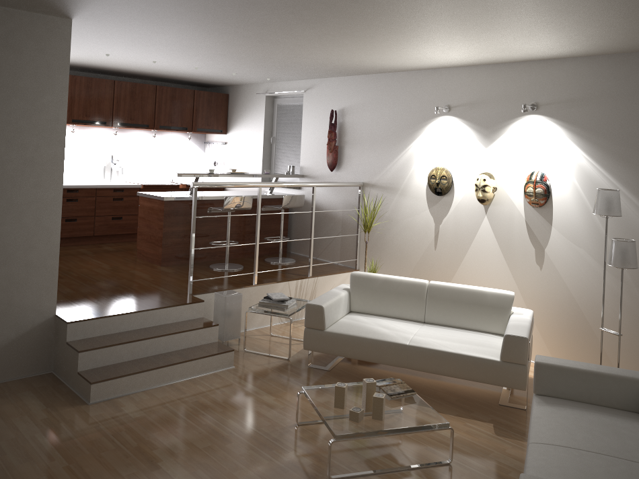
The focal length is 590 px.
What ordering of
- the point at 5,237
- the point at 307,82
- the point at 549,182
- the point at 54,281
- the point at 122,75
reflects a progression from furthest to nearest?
the point at 122,75, the point at 307,82, the point at 549,182, the point at 54,281, the point at 5,237

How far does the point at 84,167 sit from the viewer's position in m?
8.34

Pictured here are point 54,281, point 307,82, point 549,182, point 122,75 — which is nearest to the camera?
point 54,281

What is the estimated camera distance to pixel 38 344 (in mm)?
4802

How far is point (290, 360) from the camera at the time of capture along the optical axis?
5.41 m

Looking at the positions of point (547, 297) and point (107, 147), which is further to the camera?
point (107, 147)

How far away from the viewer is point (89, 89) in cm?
758

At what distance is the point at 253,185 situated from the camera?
19.6ft

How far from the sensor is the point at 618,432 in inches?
134

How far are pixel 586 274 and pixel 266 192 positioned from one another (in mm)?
4304

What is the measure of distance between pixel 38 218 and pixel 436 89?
4.04 m

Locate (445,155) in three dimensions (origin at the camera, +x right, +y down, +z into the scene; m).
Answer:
(1.34, -0.88, 6.17)

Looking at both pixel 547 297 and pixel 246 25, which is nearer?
pixel 246 25

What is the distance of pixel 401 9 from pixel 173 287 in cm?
356

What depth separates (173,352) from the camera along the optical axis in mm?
5016

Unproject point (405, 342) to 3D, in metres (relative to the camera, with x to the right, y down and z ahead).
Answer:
(0.68, 0.79, 4.81)

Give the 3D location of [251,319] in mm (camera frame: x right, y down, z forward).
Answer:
(-693, 800, 6203)

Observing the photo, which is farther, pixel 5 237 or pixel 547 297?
pixel 547 297

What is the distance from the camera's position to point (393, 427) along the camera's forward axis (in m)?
3.68

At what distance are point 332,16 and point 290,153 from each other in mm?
4329

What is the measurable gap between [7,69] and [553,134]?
4.60m

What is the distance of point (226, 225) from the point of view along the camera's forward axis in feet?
24.1

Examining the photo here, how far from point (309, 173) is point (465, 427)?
167 inches
